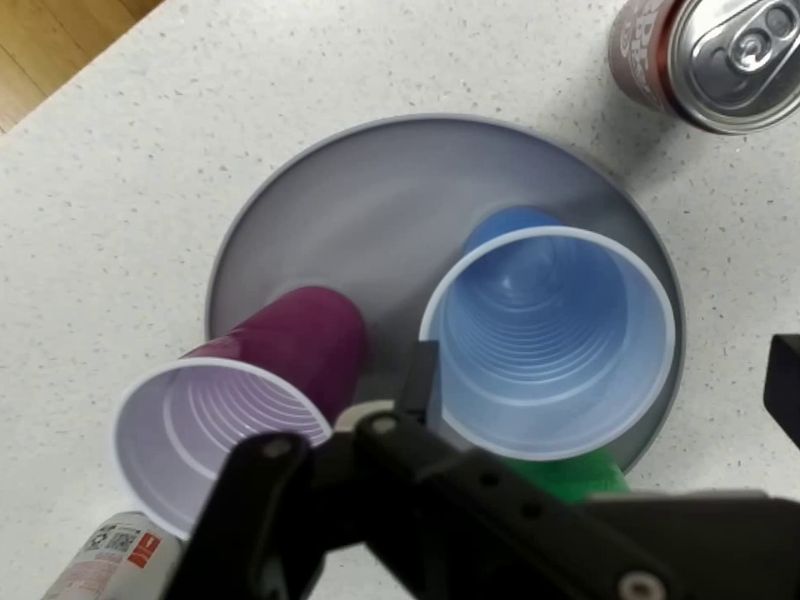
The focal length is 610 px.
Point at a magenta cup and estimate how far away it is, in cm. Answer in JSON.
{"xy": [312, 334], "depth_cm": 28.1}
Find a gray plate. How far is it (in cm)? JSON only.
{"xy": [356, 223], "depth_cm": 32.3}
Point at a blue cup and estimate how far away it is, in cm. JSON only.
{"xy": [548, 313], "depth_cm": 32.0}
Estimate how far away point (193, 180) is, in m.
0.319
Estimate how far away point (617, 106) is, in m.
0.304
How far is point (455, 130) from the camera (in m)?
0.299
